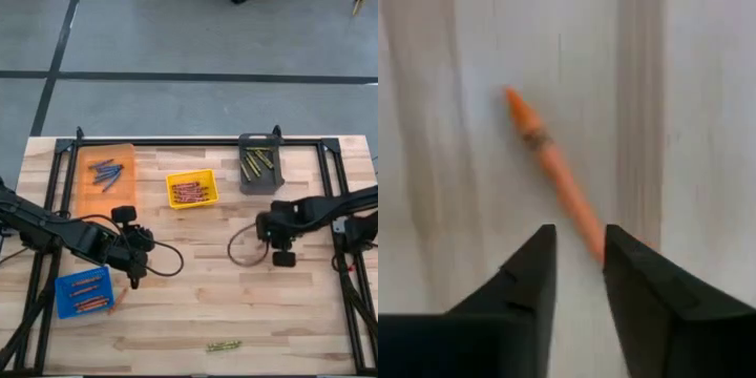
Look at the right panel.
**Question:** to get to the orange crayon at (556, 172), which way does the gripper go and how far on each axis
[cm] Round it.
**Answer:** 1 left, 1 up and 3 forward

